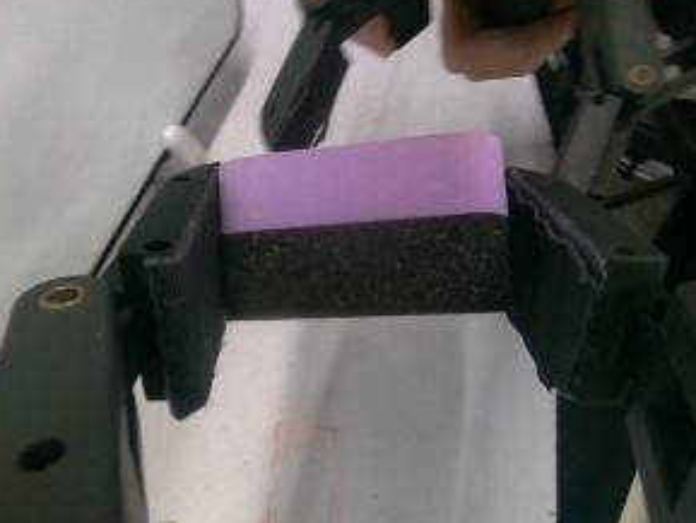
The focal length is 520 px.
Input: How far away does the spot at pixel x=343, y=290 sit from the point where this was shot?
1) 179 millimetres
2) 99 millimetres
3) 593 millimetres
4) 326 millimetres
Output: 2) 99 millimetres
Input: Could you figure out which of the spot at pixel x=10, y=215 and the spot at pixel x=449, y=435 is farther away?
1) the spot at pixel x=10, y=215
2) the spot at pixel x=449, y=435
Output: 2) the spot at pixel x=449, y=435
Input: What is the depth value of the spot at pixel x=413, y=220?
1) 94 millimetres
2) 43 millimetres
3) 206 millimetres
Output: 1) 94 millimetres
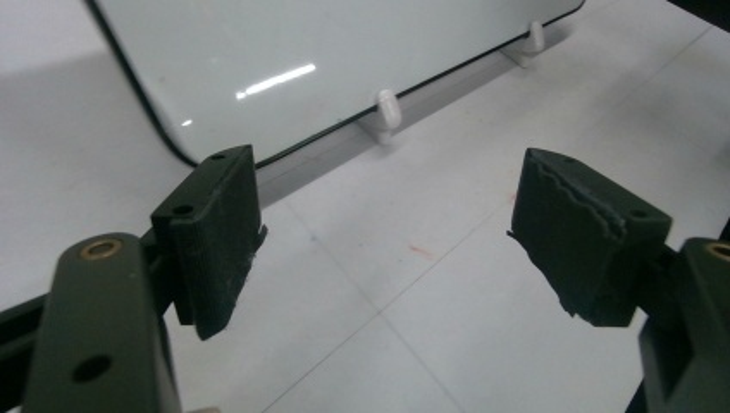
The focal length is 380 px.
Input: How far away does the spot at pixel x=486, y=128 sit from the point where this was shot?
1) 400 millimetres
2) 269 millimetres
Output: 2) 269 millimetres
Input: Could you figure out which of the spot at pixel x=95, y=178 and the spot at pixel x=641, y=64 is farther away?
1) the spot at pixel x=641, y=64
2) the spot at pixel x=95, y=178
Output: 1) the spot at pixel x=641, y=64
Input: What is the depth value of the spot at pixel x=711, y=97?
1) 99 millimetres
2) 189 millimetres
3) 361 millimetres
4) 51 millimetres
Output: 3) 361 millimetres
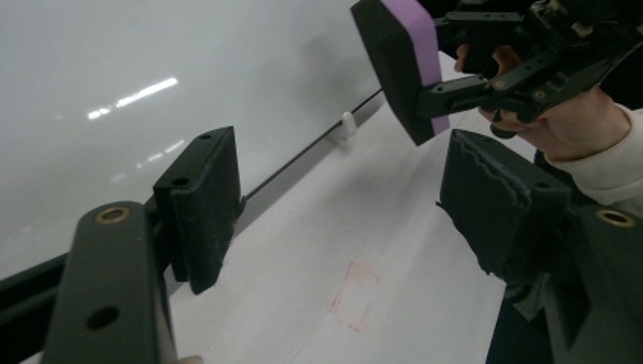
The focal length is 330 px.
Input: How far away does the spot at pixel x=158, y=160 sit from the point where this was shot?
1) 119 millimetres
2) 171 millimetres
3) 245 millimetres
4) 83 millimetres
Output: 2) 171 millimetres
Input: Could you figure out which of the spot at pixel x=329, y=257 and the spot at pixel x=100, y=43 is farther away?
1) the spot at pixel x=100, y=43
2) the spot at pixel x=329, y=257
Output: 2) the spot at pixel x=329, y=257
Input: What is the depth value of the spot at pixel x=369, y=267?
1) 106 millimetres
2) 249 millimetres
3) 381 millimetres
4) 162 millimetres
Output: 2) 249 millimetres
